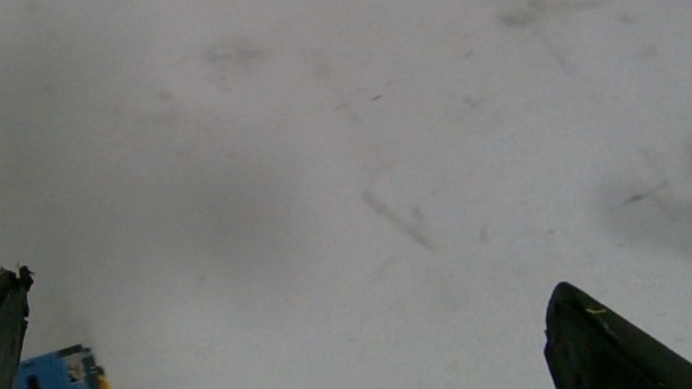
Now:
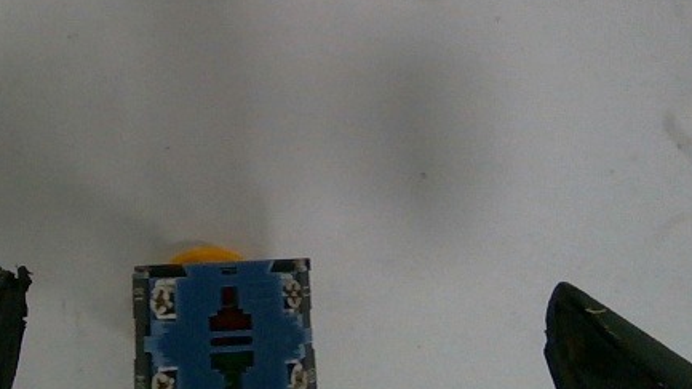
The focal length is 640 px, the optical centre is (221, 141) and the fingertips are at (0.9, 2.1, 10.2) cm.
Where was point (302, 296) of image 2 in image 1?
[88, 367]
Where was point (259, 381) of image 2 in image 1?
out of view
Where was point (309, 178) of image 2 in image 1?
[122, 296]
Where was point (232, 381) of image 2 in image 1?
out of view
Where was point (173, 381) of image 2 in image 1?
out of view
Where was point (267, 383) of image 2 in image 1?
out of view
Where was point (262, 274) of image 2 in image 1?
[52, 361]
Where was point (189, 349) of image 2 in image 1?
out of view
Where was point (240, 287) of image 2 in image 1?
[38, 373]
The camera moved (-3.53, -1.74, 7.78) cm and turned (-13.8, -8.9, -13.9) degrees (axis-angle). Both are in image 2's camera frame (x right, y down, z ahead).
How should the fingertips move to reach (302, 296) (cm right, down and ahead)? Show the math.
In image 1: (88, 367)
Lens distortion: small
Corrected for the turn = (88, 367) rotated by (13.8, 8.9, 13.9) degrees = (164, 179)
Disparity in x = 164 − 302 = -138 px
Pixels from centre = 164 − 221 = -57 px
Depth = (focal length × move right − pixels from centre × move ahead) / disparity = (640 × (-3.53) − (-57) × 7.78) / (-138) = (-2259.2 − (-443.46)) / (-138) = -1815.74 / (-138) = 13.2 cm
Right of the camera = (x − centre x) × depth / focal length = (302 − 221) × 13.2 / 640 = 1.7 cm
Down from the camera = (y − centre y) × depth / focal length = (296 − 141) × 13.2 / 640 = 3.2 cm
Offset = (right, down, depth) − fingertips = (1.7, 3.2, 13.2) − (0.9, 2.1, 10.2) = (0.8, 1.1, 3.0) cm
Between the fingers? no
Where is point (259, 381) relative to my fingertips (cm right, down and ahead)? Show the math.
In image 1: out of view, so can't triangulate
Estimated depth ≈ 11.9 cm
Right of the camera = (x − centre x) × depth / focal length = (259 − 221) × 11.9 / 640 = 0.7 cm
Down from the camera = (y − centre y) × depth / focal length = (381 − 141) × 11.9 / 640 = 4.5 cm
Offset = (right, down, depth) − fingertips = (0.7, 4.5, 11.9) − (0.9, 2.1, 10.2) = (-0.2, 2.4, 1.7) cm
Between the fingers? no
